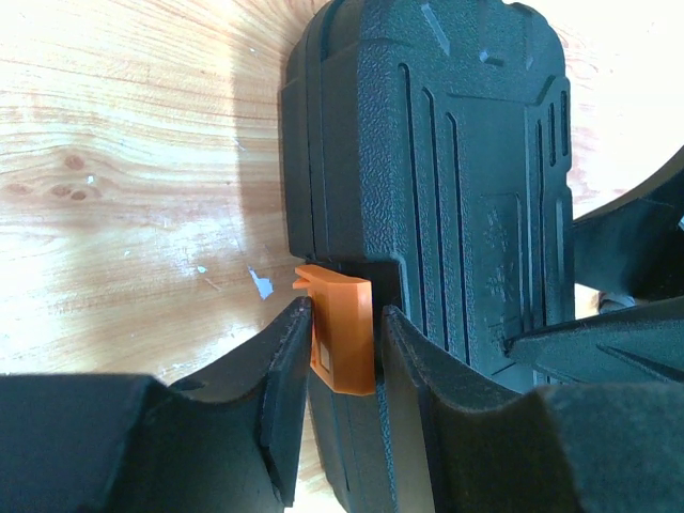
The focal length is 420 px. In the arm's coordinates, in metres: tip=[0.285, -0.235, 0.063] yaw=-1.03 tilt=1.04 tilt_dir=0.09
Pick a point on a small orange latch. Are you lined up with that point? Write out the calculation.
Small orange latch: pixel (343, 358)
Spot straight below the gripper: (346, 312)
Error right in the image: about -0.009 m
Error up in the image: about -0.013 m
Image right, in the arm's axes = (cos(yaw), sin(yaw)) = (cos(-1.03), sin(-1.03)) = (0.515, -0.857)
Image up, in the arm's axes = (-sin(yaw), cos(yaw)) = (0.857, 0.515)
Move = error right * image right + error up * image up = -0.009 * (0.515, -0.857) + (-0.013) * (0.857, 0.515) = (-0.016, 0.001) m
Goal = tip + move = (0.285, -0.235) + (-0.016, 0.001) = (0.269, -0.234) m
Distance to move = sqrt((-0.016)^2 + 0.001^2) = 0.016 m
Lined up (within 0.02 m)? 0.016 < 0.02, so yes
